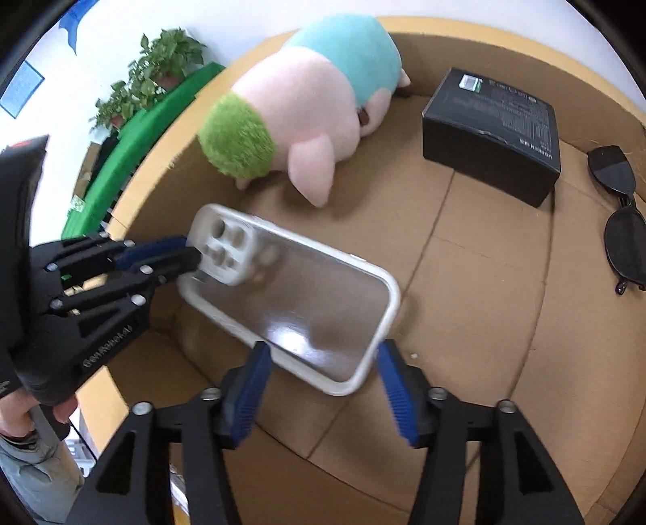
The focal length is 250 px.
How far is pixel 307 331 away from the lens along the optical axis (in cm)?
15.5

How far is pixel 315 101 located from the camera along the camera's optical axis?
0.122m

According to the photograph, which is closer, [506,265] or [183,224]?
[506,265]

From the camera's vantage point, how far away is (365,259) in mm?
158

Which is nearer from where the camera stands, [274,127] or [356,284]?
[274,127]

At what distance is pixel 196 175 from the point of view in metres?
0.168

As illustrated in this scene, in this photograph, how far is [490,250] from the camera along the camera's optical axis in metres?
0.131

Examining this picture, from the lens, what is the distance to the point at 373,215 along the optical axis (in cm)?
16.6

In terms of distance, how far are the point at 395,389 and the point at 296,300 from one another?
94 mm

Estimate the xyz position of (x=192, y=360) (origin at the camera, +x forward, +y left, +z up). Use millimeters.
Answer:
(181, 110, -67)

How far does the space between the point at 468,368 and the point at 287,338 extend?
0.114 metres

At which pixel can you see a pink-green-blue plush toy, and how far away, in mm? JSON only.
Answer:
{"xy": [299, 105], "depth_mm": 119}

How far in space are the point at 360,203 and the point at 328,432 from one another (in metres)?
0.155

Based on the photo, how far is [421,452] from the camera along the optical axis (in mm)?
109

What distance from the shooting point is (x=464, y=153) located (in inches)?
5.25

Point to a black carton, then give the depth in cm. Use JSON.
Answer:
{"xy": [493, 128], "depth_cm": 10.7}

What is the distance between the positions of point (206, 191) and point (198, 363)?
0.470 feet

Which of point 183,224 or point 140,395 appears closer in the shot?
point 140,395

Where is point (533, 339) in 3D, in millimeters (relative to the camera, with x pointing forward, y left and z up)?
(105, -124, -35)
